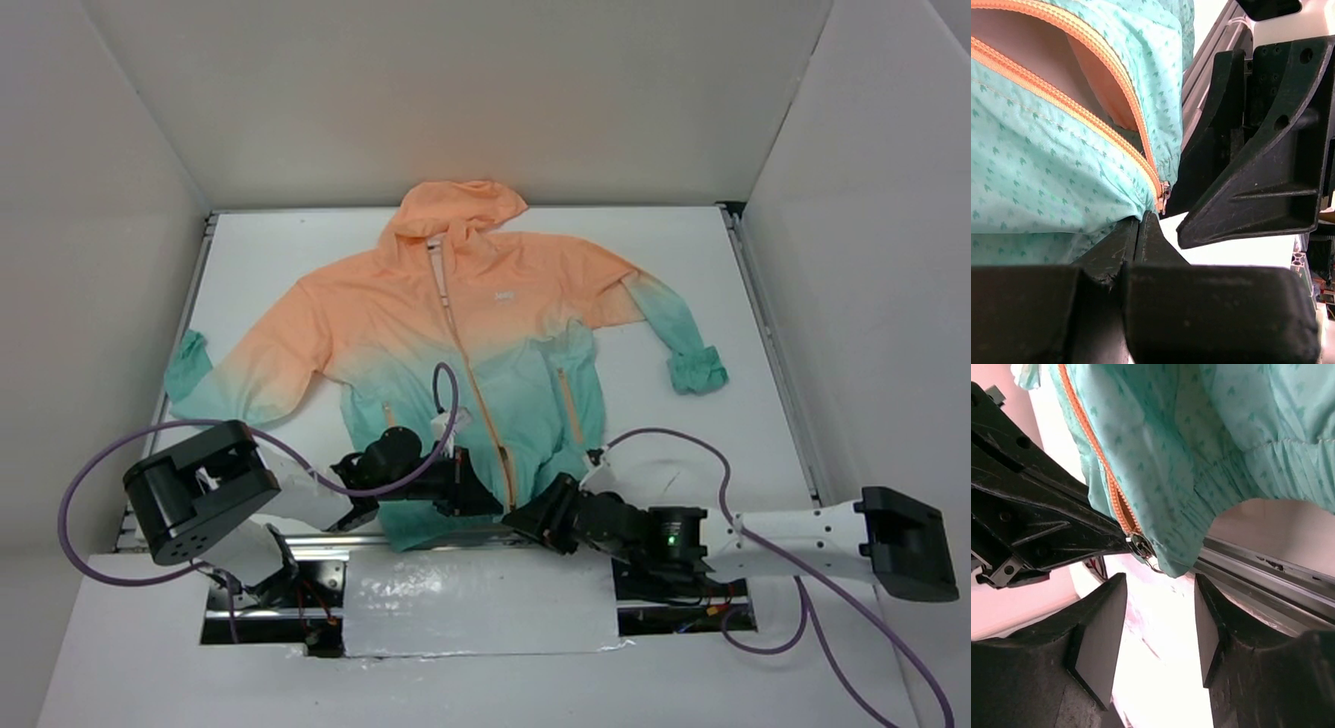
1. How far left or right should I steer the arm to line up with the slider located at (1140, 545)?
Left by 0.3in.
